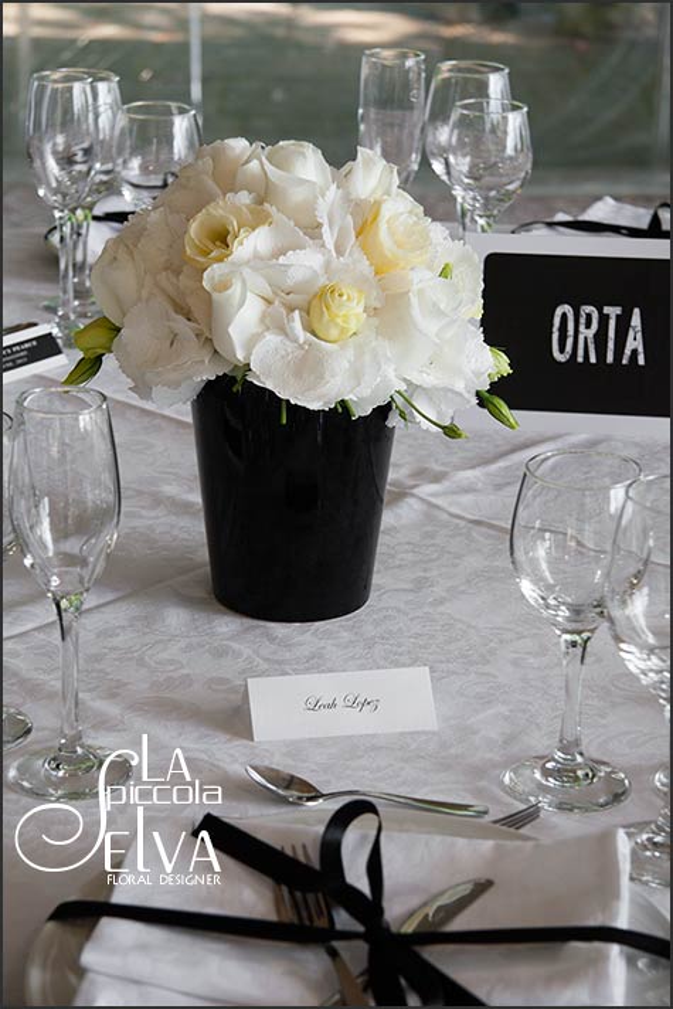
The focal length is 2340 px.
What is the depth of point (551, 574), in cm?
118.5
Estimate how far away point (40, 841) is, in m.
1.14
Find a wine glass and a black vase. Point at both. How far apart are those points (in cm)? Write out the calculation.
Wine glass: pixel (64, 556), depth ≈ 117.2 cm
Black vase: pixel (289, 500), depth ≈ 133.3 cm
Difference across the image ≈ 11.3 cm
Depth difference = 133.3 - 117.2 = 16.1 cm
Total distance = √(difference across the image² + depth difference²) = √(11.3² + 16.1²) = 19.7 cm
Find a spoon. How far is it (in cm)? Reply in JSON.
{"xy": [316, 795], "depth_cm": 117.8}
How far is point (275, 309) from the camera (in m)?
1.23
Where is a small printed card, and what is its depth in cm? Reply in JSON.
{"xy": [342, 703], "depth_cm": 126.0}
